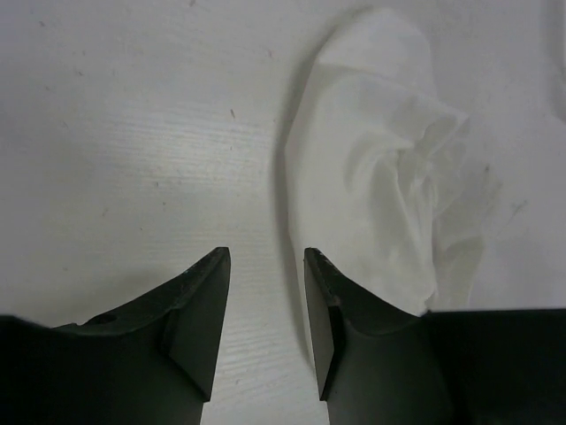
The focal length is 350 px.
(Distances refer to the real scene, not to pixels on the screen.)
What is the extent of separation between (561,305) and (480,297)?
0.218 m

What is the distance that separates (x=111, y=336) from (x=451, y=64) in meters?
0.387

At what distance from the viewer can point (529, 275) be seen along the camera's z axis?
424 millimetres

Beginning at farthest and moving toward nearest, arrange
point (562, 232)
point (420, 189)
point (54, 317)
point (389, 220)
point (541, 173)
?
1. point (562, 232)
2. point (541, 173)
3. point (420, 189)
4. point (389, 220)
5. point (54, 317)

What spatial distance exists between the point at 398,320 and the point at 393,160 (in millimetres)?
238

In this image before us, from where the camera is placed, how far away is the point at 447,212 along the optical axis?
1.082 feet

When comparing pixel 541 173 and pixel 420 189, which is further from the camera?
pixel 541 173

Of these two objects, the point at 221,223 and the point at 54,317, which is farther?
the point at 221,223

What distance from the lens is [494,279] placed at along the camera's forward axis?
0.379 m

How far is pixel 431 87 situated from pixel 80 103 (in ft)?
0.952

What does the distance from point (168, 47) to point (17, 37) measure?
0.068m

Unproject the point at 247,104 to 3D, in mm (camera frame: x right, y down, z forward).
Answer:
(-18, -70, 214)

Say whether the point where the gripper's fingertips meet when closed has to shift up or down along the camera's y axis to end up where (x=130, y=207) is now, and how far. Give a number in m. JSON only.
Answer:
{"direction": "up", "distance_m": 0.022}

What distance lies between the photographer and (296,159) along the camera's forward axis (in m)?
0.233

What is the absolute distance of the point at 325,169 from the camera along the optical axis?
0.247 meters

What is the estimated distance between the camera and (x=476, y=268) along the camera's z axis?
0.357 m

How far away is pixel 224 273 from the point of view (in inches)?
5.27

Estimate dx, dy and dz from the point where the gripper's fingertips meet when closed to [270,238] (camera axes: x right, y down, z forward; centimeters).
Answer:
(0.1, -0.3, 7.2)

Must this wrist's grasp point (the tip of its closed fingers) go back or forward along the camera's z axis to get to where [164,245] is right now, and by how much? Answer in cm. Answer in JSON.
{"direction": "forward", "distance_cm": 3.7}

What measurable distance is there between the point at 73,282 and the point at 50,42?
11.3 cm

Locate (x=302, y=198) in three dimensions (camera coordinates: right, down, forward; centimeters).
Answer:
(1.7, -1.3, 23.5)

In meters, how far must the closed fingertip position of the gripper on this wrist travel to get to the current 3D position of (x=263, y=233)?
0.070

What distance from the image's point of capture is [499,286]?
0.384m

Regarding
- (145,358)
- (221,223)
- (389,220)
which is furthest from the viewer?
(389,220)

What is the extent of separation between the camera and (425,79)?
313 millimetres

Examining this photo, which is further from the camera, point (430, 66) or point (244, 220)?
point (430, 66)

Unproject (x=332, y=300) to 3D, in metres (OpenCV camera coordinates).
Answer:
(0.014, 0.021, 0.086)
